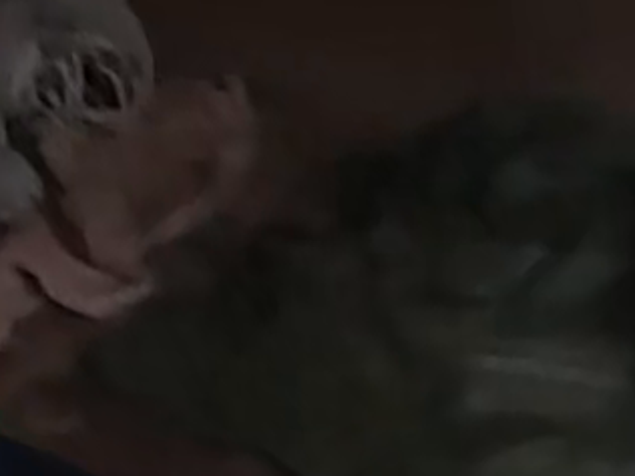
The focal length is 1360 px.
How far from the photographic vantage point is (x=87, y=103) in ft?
5.389

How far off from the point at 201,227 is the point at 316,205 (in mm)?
139

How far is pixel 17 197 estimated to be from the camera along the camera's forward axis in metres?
1.418

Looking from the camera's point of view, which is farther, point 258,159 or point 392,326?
point 258,159

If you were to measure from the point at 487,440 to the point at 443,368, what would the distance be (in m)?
0.115

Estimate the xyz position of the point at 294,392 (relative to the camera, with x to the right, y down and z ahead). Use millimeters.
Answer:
(-22, 144, 1266)

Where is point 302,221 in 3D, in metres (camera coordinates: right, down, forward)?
(-0.017, -0.017, 1.497)

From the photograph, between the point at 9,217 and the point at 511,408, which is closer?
the point at 511,408

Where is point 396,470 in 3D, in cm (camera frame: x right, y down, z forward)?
(6.9, 20.2, 117.6)

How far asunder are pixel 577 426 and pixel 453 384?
121mm

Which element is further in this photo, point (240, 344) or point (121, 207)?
point (121, 207)

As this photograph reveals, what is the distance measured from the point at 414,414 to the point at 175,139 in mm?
556

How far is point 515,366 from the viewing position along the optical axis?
1287 mm

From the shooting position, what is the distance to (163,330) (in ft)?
4.356

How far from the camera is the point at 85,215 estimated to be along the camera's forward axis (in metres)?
1.434

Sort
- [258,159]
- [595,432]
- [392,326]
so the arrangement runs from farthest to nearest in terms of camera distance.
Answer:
[258,159]
[392,326]
[595,432]

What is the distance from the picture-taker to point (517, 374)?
127.2 cm

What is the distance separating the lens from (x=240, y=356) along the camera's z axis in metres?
1.298

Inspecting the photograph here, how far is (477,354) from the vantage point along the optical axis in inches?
51.34

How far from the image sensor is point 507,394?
4.082ft

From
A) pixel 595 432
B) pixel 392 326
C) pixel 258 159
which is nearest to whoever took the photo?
pixel 595 432

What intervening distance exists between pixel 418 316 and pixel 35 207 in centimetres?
41.9

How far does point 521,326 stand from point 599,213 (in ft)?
0.676
